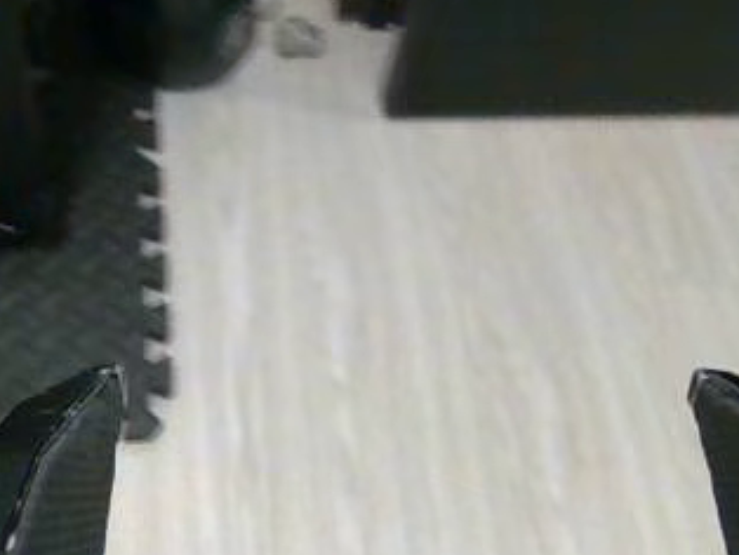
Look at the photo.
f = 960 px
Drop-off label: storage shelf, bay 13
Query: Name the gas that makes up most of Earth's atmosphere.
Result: Nitrogen makes up most of Earth's atmosphere.
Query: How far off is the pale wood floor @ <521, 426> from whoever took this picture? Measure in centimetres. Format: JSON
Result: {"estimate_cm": 92.6}
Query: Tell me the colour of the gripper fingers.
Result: The gripper fingers are black.
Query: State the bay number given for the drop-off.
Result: The drop-off is at bay 13.
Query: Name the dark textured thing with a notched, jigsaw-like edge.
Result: An interlocking foam mat
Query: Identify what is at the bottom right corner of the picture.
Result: It is the tip of one of the gripper's fingers.
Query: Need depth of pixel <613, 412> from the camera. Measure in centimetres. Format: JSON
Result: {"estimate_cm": 95.6}
